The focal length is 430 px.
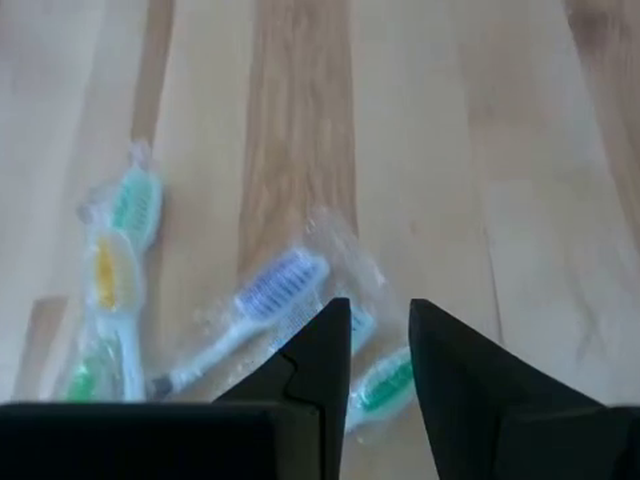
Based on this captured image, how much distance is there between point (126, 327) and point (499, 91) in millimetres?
161

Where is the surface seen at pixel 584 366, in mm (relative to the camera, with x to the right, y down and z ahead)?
(77, 37, 122)

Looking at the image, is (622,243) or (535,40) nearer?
(622,243)

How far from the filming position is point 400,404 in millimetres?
124

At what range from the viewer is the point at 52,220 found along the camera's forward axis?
0.19m

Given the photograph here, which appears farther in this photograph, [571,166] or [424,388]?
[571,166]

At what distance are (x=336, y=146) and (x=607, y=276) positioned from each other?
0.340ft

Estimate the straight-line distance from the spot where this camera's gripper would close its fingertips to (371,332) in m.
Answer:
0.03

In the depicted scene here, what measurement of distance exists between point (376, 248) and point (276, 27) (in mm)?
121

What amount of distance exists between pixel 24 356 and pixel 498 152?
0.19 m

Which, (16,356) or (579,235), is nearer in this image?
(579,235)

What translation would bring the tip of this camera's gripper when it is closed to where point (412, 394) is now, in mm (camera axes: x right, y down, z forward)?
(11, 26, 15)

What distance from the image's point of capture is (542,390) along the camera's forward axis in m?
0.06

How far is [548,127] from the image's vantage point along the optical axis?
15.1cm

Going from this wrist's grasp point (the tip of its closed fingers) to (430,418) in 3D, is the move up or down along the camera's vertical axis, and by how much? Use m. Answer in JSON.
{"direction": "down", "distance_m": 0.017}

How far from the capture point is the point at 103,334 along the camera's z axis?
0.16m

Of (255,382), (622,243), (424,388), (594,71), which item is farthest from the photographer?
(594,71)

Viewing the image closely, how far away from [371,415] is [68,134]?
188 mm

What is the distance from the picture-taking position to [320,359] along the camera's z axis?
0.236 feet

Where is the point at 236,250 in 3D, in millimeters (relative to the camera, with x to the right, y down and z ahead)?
(-31, 4, 164)

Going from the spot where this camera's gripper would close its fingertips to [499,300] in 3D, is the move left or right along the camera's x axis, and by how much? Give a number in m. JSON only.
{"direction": "right", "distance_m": 0.041}

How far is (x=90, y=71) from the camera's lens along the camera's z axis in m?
0.22

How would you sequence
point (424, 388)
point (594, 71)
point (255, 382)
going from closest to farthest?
point (255, 382) → point (424, 388) → point (594, 71)

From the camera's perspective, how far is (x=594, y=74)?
15.4 cm

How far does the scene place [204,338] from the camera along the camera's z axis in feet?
0.51

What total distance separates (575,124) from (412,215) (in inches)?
2.61

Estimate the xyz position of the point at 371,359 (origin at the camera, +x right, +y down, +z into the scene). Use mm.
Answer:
(16, 38, 137)
